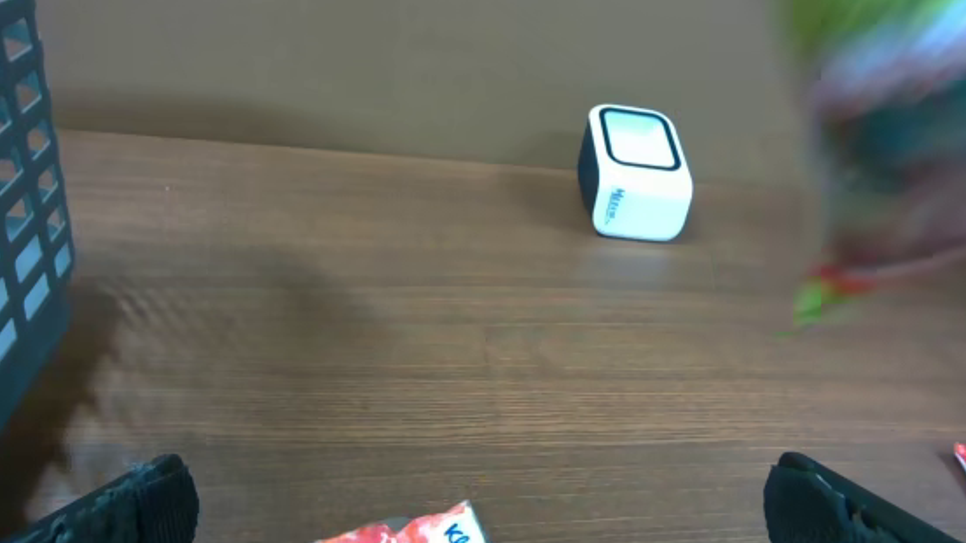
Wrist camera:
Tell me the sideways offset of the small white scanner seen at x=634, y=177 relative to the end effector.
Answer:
Right: 5.1 inches
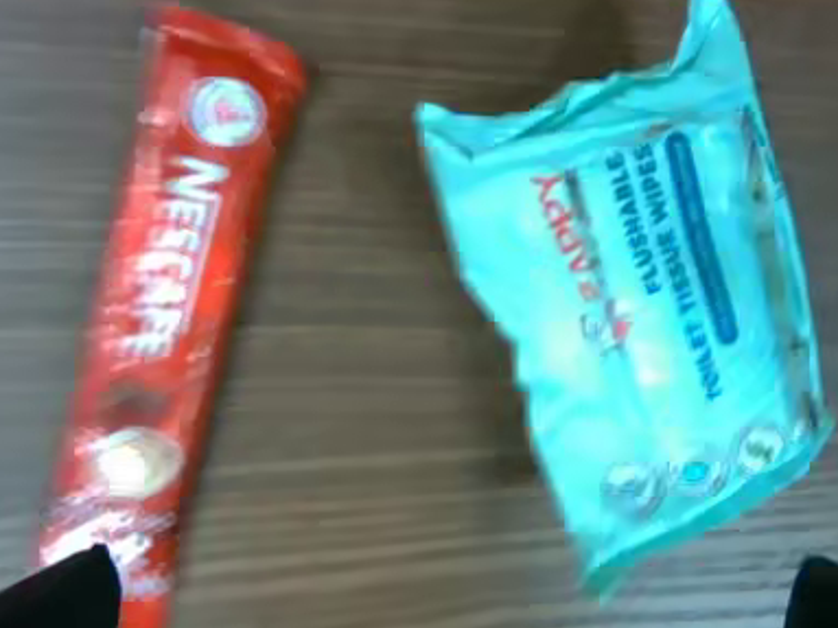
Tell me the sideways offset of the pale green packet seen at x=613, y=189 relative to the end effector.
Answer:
Right: 1.3 inches
